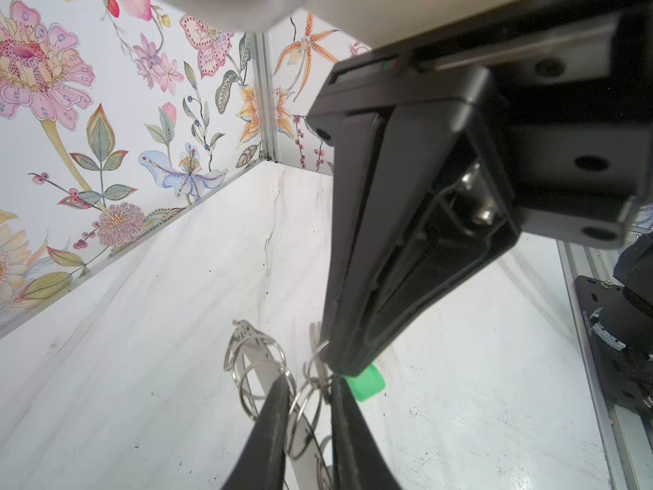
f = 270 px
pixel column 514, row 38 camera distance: 6.8 cm
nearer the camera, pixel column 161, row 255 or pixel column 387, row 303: pixel column 387, row 303
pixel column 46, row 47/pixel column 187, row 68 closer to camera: pixel column 46, row 47
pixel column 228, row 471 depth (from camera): 27.0 cm
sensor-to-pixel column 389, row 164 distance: 7.9 cm
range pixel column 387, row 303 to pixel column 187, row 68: 65.1 cm
